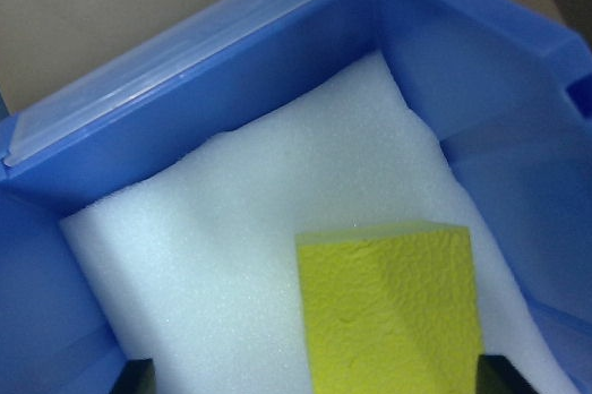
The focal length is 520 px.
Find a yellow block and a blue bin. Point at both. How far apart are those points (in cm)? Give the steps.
Yellow block: pixel (387, 291), depth: about 17.4 cm
Blue bin: pixel (17, 359), depth: about 17.4 cm
Offset in the image plane: about 12.5 cm
Depth offset = 17.4 - 17.4 = 0.0 cm
Total distance = sqrt(offset in the image plane^2 + depth offset^2) = sqrt(12.5^2 + 0.0^2) = 12.5 cm
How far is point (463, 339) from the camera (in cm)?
17.2
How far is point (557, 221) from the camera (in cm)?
16.9
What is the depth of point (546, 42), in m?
0.134
